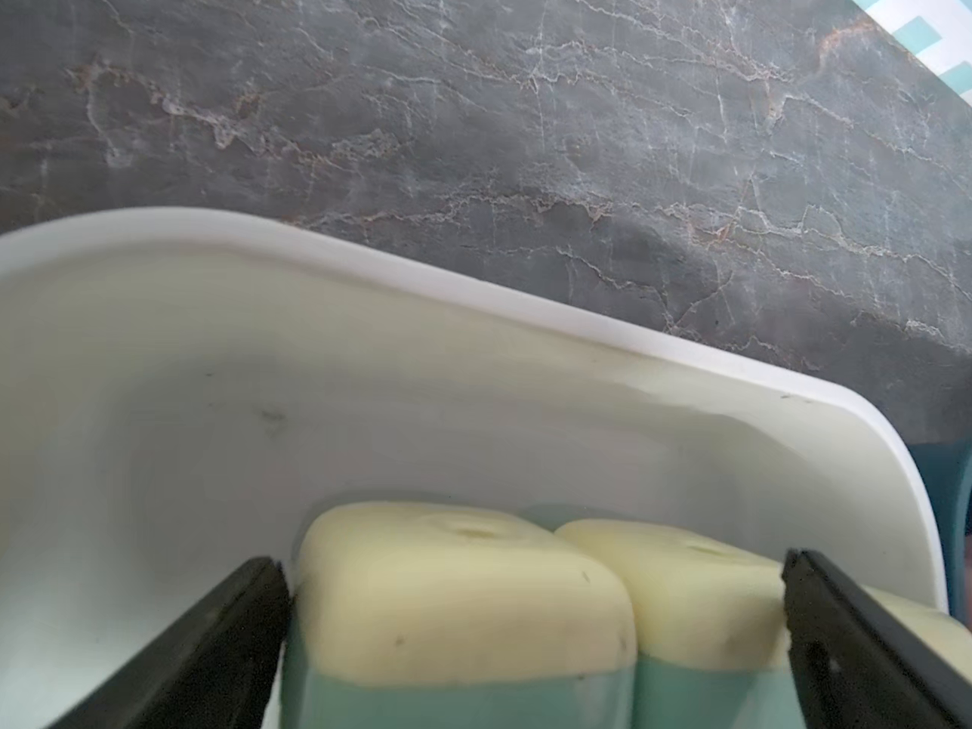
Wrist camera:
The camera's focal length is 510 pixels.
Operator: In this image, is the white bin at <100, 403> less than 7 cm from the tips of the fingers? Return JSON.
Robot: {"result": false}
